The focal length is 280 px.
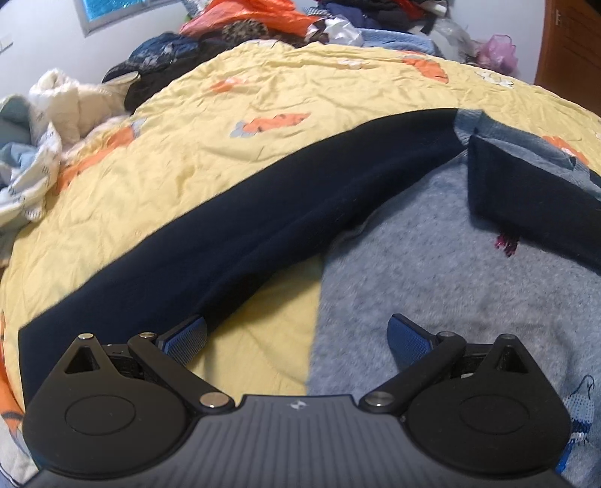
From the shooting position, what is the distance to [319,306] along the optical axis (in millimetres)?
160

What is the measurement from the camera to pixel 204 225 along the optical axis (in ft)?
0.660

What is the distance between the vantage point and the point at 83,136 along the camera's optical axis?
0.472 m

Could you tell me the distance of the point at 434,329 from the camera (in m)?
0.139

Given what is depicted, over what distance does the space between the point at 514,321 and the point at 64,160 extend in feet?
2.318

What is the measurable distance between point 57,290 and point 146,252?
0.365 feet

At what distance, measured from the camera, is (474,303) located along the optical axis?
0.144 meters

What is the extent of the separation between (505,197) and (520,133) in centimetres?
16.6

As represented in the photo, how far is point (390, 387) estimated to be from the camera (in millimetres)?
63

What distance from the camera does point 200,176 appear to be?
25.6cm

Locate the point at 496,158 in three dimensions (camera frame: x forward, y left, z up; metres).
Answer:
(0.198, -0.180, 0.083)

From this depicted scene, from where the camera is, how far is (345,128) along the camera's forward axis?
0.279 metres

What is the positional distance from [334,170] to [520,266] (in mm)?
161

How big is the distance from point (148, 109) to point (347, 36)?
62.0cm

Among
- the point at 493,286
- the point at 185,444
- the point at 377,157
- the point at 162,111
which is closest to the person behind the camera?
the point at 185,444

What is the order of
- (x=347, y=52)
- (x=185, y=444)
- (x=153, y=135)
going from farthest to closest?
(x=347, y=52) > (x=153, y=135) > (x=185, y=444)

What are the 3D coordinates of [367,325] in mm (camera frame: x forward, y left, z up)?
(149, -39, -42)

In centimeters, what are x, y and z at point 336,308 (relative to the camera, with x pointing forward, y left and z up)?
(15.7, -2.2, -3.4)

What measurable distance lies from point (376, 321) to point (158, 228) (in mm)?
186

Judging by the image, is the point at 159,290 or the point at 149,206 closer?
the point at 159,290

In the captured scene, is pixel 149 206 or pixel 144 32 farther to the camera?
pixel 144 32

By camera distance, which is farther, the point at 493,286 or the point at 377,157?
the point at 377,157

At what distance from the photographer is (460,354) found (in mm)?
77
